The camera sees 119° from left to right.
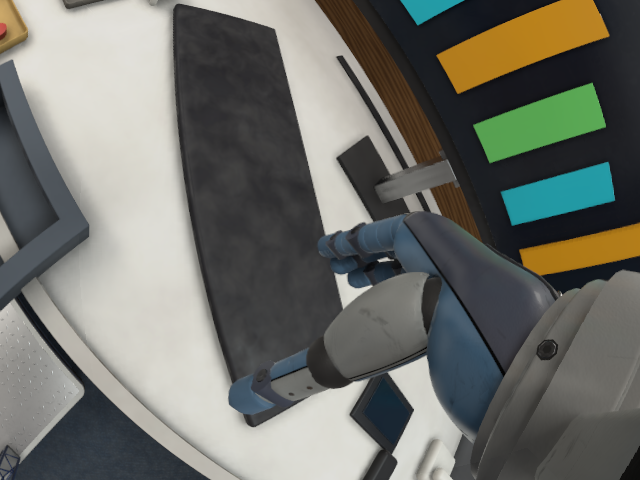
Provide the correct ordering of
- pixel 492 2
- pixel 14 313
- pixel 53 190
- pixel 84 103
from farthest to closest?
pixel 14 313 → pixel 492 2 → pixel 84 103 → pixel 53 190

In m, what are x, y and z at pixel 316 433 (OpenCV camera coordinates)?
(-0.007, 0.401, 0.550)

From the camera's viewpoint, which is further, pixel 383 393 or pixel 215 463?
pixel 383 393

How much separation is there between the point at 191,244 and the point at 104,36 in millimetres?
443

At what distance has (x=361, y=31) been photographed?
4.349 ft

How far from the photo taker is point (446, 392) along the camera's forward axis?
6.1 cm

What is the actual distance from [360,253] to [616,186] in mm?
682

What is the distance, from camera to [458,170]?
2.152ft

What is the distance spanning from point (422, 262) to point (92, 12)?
0.711 metres

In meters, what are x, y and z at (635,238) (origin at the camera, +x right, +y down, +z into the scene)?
(0.729, -0.003, 0.440)

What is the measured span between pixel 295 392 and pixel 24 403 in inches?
41.80

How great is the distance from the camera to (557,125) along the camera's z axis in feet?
1.487

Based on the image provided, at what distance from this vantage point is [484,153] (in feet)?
1.927

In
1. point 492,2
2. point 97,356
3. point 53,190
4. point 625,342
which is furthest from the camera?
point 492,2

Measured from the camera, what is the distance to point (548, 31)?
1.181 ft

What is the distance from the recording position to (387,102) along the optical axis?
1.505 metres

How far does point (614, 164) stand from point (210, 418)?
905 mm

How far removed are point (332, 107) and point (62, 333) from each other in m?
0.793

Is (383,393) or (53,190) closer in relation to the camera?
(53,190)

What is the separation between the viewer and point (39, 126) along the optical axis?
306 millimetres

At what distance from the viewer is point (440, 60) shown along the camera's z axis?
0.519 metres

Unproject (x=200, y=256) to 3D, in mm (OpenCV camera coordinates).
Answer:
(-187, 26, 455)

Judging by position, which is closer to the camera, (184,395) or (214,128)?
(184,395)
